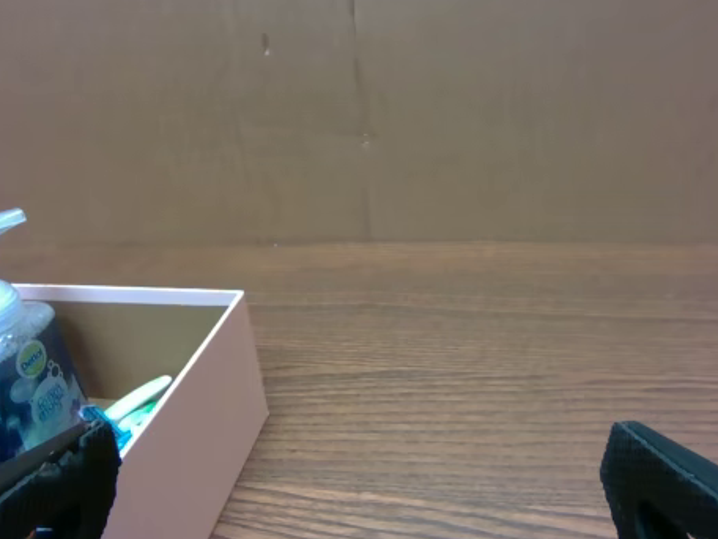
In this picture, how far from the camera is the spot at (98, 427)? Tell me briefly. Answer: Depth: 0.091 meters.
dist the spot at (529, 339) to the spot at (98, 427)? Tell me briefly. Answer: Around 0.393 meters, point to point.
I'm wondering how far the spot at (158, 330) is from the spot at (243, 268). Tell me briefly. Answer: Best guess: 0.248 meters.
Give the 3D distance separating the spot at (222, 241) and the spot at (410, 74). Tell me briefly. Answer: roughly 0.319 meters
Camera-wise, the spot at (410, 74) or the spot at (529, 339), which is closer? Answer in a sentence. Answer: It's the spot at (529, 339).
